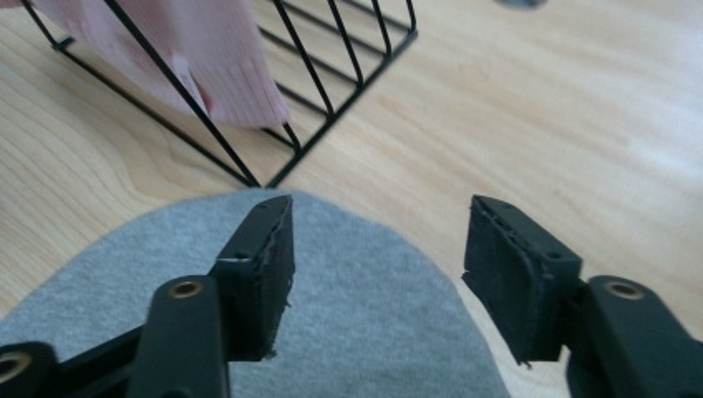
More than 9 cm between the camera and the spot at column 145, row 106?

yes

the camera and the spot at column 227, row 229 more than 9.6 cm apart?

yes

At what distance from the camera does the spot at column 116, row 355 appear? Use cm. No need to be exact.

6

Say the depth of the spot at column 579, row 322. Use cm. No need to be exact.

7

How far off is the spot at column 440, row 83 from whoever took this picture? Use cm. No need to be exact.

23

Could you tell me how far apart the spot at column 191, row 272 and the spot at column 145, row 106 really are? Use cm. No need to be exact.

12

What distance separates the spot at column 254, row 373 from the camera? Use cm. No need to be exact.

16

